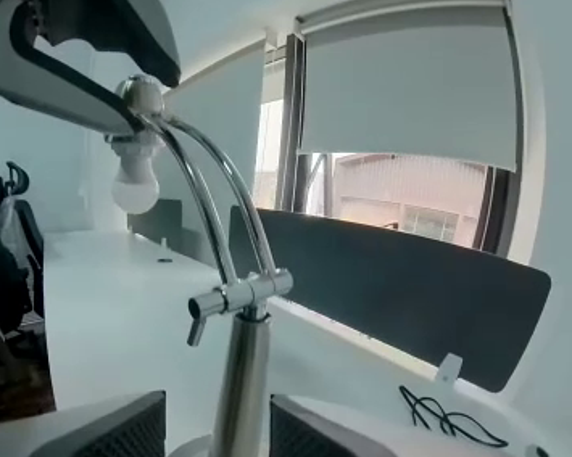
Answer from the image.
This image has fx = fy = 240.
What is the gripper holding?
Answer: Nothing
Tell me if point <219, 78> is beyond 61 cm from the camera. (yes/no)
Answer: Yes
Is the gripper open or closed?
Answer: The gripper is open.
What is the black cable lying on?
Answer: The white desk
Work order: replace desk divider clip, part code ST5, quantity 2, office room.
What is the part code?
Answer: ST5
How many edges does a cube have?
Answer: 12 edges
